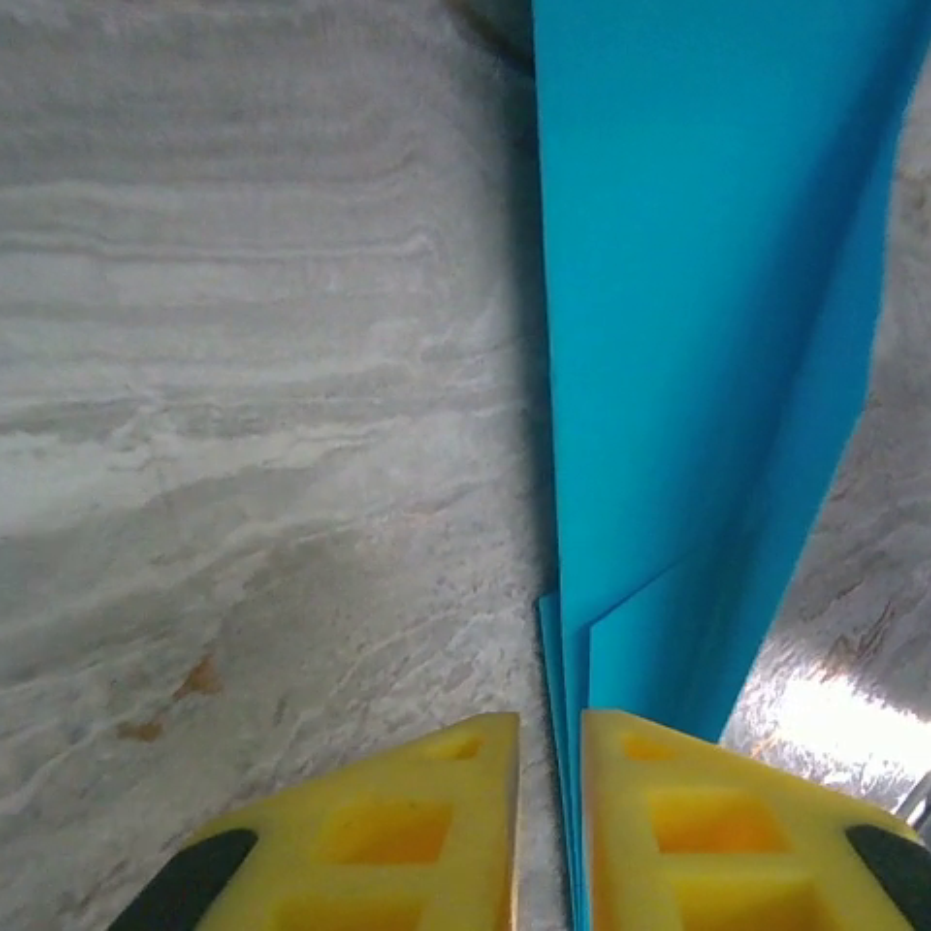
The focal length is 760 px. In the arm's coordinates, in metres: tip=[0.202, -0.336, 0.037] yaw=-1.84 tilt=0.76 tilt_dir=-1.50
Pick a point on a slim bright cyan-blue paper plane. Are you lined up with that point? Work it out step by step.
Slim bright cyan-blue paper plane: pixel (718, 134)
Spot straight below the gripper: (440, 683)
Gap right in the image ≈ 0.054 m
Gap up in the image ≈ 0.080 m
Image right, in the arm's axes = (cos(yaw), sin(yaw)) = (cos(-1.84), sin(-1.84)) = (-0.266, -0.964)
Image up, in the arm's axes = (-sin(yaw), cos(yaw)) = (0.964, -0.266)
Move = gap right × image right + gap up × image up = 0.054 × (-0.266, -0.964) + 0.080 × (0.964, -0.266) = (0.063, -0.073) m
New position = tip + move = (0.202, -0.336) + (0.063, -0.073) = (0.265, -0.409) m
Length of the move = √(0.063² + (-0.073)²) = 0.096 m
Lined up (within 0.02 m)? 0.096 ≥ 0.02, so no
